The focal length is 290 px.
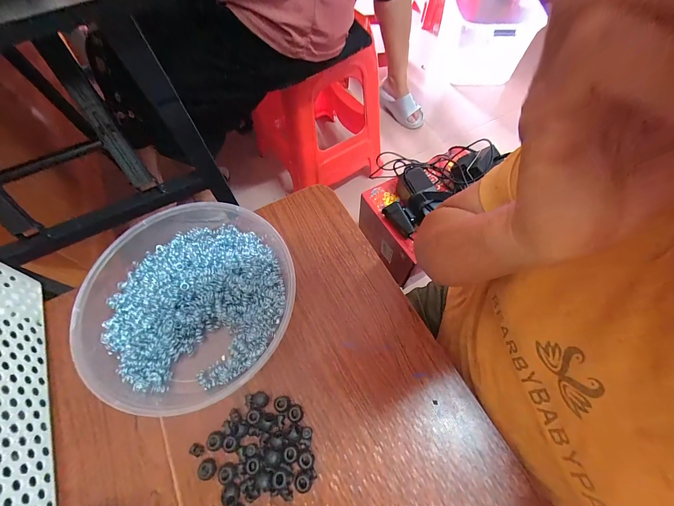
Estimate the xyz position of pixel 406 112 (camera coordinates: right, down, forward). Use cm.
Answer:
(34.9, -70.1, 142.3)

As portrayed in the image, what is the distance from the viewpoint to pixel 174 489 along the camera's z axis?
26.3 cm

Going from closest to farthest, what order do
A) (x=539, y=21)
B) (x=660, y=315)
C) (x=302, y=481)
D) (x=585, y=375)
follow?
(x=660, y=315) → (x=585, y=375) → (x=302, y=481) → (x=539, y=21)

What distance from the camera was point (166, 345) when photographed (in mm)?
301

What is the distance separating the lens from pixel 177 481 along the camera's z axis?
0.266 metres

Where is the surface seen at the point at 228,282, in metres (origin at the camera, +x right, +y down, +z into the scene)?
(-0.118, 0.032, 0.311)

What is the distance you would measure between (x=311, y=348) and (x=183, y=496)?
0.171 meters

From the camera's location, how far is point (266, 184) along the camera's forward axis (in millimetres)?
1074

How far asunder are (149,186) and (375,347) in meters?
0.417

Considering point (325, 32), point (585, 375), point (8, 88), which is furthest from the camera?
point (8, 88)

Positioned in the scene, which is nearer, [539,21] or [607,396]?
[607,396]

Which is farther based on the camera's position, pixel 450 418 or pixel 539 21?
pixel 539 21

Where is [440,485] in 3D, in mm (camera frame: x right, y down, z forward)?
(93, 210, 257)

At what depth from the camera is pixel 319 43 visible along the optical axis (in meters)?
0.570

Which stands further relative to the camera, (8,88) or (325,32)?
(8,88)

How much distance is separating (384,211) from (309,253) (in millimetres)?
265

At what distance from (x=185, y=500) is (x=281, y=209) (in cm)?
32.3

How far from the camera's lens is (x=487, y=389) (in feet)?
0.985

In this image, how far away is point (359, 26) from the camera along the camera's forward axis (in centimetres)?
65.9

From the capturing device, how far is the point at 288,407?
0.283m

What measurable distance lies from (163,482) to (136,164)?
15.89 inches

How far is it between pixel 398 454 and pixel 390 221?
39.3 cm

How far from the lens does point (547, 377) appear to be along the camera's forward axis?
0.236 metres
